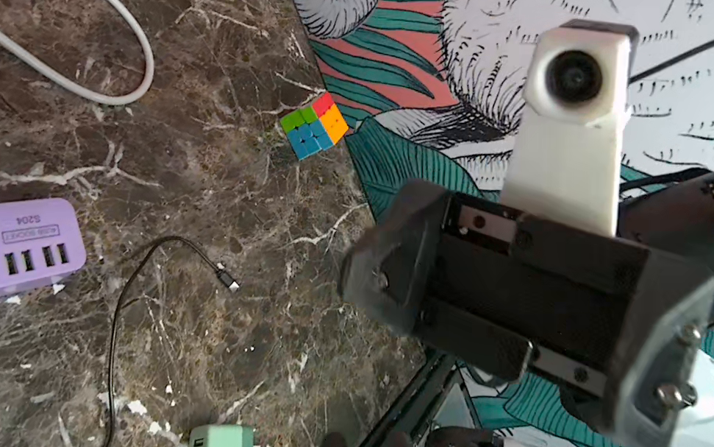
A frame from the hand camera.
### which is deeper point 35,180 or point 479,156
point 479,156

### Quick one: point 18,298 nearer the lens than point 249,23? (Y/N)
Y

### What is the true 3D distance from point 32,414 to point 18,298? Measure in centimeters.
6.9

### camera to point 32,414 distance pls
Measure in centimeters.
32.6

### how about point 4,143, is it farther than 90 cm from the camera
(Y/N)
N

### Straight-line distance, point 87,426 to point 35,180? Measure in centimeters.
16.7

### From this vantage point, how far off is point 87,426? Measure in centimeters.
35.0

